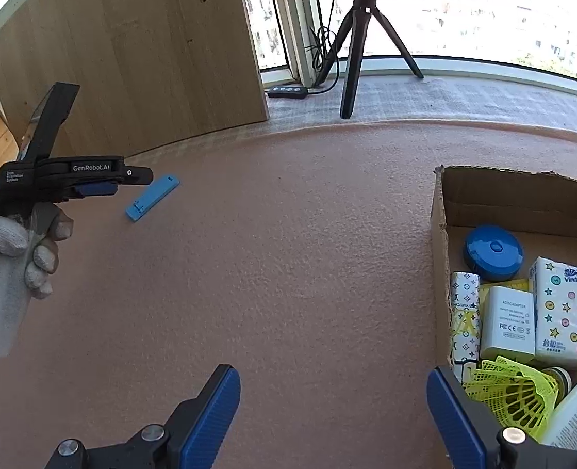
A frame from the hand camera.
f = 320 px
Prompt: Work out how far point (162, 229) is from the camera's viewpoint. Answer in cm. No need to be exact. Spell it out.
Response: thirty-five centimetres

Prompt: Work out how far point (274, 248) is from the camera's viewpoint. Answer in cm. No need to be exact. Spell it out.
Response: twenty-eight centimetres

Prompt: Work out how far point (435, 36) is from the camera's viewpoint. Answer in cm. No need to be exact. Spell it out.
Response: forty-six centimetres

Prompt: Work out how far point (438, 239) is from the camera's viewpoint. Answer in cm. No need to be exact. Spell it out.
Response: twenty centimetres

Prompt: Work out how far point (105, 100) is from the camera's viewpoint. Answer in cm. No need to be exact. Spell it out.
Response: forty-four centimetres

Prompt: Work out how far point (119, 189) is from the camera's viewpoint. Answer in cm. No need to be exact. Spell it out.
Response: forty-four centimetres

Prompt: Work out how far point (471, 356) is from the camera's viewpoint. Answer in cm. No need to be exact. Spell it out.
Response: seventeen centimetres

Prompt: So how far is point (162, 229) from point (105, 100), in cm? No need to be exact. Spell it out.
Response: twenty-nine centimetres

